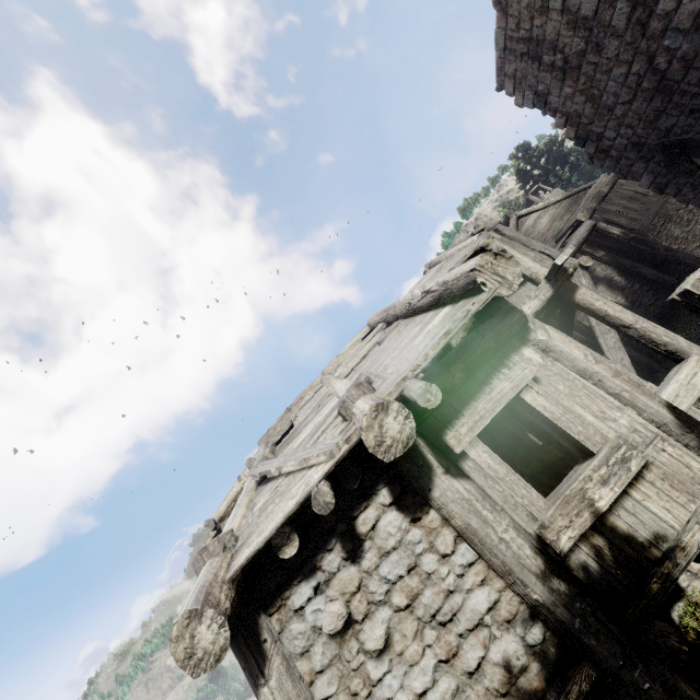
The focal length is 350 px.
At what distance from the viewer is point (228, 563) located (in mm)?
3895

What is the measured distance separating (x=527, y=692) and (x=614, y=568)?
4.48 ft

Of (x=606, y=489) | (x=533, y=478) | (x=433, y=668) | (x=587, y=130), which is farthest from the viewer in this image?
(x=587, y=130)

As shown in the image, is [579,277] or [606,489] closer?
[606,489]

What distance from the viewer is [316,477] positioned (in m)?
3.72

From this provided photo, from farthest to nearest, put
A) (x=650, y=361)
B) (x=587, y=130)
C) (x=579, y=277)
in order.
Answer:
(x=650, y=361) > (x=587, y=130) > (x=579, y=277)

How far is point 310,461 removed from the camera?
411 cm

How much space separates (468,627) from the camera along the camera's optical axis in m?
3.35

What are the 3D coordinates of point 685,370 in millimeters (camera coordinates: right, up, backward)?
(5702, -344, -5953)

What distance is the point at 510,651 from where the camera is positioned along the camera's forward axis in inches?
126

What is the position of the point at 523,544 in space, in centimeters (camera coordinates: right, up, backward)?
(169, -189, -341)

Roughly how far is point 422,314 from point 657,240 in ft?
58.8

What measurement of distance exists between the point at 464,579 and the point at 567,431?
1906mm

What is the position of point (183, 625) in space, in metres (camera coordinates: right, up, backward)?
(-1.51, -2.49, -3.16)

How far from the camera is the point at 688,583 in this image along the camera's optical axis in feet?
21.9

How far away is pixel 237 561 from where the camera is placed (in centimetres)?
363

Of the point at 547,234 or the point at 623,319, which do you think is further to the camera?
the point at 547,234

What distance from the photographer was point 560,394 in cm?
405

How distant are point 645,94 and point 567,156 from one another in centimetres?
5085

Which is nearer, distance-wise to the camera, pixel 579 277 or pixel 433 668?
pixel 433 668

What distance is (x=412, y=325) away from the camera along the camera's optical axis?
5930mm

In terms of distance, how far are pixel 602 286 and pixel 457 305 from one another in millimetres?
16500

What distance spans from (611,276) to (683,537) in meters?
17.4
